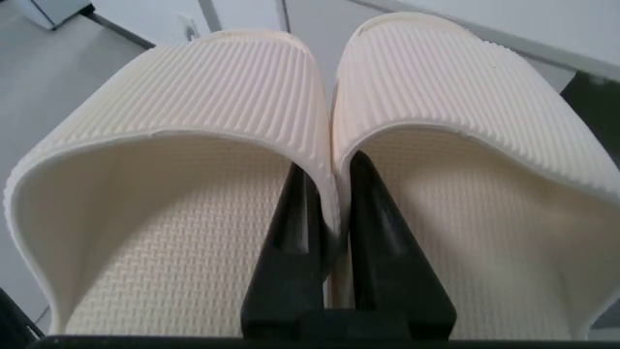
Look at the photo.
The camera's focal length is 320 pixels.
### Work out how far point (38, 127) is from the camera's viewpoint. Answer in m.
It's roughly 1.529 m from the lens.

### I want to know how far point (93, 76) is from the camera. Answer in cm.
Around 161.1 cm.

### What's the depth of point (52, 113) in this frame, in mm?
Approximately 1554 mm.

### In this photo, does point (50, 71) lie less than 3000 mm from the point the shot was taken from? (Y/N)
Y.

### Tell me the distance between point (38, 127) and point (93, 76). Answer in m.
Approximately 0.354 m.

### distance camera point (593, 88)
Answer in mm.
I'd estimate 234 mm.

